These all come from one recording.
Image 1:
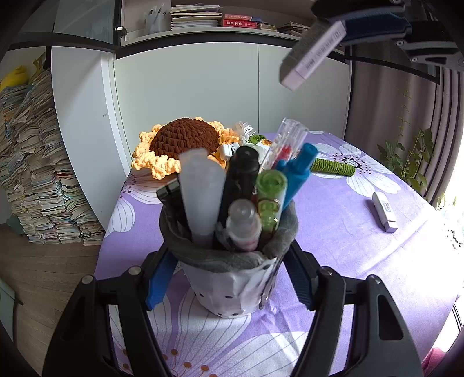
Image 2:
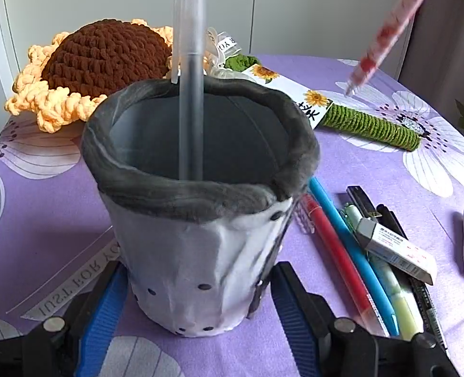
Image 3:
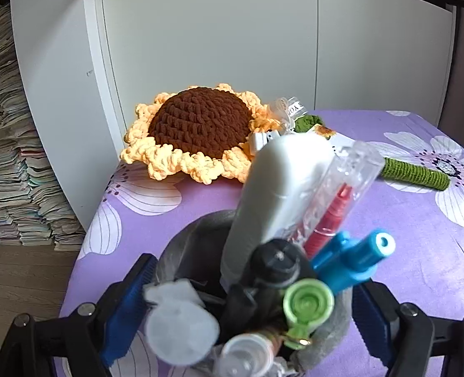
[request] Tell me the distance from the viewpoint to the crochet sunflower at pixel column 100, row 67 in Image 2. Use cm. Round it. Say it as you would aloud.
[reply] Twenty-one centimetres.
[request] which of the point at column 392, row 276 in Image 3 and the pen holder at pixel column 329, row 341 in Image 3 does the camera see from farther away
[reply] The point at column 392, row 276 in Image 3.
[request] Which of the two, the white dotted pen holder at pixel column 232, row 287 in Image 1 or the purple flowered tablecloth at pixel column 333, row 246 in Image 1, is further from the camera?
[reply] The purple flowered tablecloth.
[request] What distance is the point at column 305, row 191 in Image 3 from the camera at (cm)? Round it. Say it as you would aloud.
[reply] Seven centimetres.
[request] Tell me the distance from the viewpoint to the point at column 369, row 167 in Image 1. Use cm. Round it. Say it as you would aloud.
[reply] Thirty-three centimetres.
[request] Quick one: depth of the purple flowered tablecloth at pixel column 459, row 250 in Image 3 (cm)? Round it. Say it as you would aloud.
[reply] Seventeen centimetres.
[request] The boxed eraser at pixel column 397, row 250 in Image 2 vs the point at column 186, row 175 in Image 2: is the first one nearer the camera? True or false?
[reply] False.
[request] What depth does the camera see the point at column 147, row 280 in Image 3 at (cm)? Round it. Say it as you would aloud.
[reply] Ten centimetres.
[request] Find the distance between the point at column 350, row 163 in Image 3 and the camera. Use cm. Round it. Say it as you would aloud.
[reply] Six centimetres.
